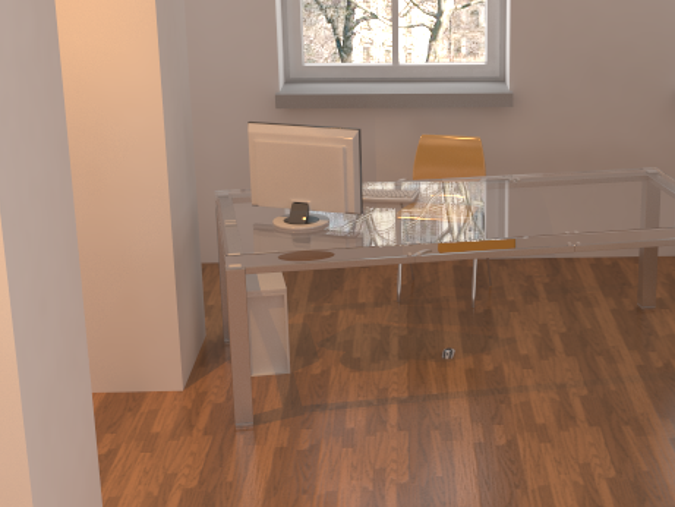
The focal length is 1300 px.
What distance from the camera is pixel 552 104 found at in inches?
290

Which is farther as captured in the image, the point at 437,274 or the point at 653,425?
the point at 437,274

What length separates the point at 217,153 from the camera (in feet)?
24.8

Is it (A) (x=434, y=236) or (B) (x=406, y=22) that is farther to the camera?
(B) (x=406, y=22)

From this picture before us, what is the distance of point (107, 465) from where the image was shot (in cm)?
521

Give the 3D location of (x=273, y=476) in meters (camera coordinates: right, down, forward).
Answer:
(-0.24, 0.86, 5.04)

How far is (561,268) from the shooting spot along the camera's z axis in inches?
292

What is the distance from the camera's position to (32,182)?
3645 mm

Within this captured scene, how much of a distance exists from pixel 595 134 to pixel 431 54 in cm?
229

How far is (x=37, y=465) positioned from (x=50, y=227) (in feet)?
2.19

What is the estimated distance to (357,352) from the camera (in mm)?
6266

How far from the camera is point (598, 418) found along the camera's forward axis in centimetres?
542

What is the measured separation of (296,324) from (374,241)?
4.50 feet

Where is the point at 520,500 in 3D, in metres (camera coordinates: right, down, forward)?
(0.68, 0.91, 4.76)

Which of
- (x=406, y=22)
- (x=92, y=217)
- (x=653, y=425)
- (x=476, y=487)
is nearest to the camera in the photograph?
(x=476, y=487)

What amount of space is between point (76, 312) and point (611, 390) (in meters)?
2.61

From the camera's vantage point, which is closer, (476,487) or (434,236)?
(476,487)

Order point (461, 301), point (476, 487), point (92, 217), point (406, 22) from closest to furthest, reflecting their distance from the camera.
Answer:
point (476, 487), point (92, 217), point (461, 301), point (406, 22)

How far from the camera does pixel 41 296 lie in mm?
3710

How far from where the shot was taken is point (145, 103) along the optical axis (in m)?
5.53

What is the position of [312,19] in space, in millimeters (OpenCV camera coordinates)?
(-171, -1670, 9390)

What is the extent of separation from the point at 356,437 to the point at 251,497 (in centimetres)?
63

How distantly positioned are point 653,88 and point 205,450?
3.53 metres
